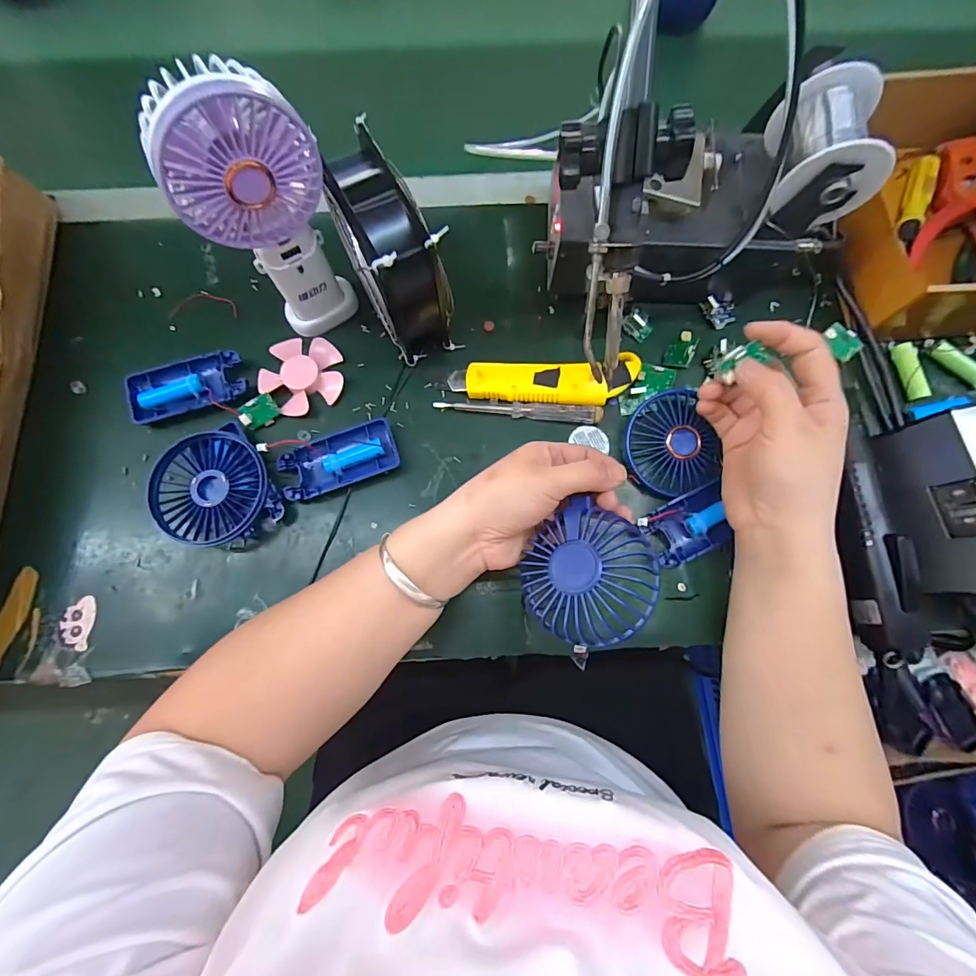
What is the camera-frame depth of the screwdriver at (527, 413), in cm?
36.7
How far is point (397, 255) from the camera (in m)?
0.307
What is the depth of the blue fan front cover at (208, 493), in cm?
34.6
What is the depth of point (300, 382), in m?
0.373
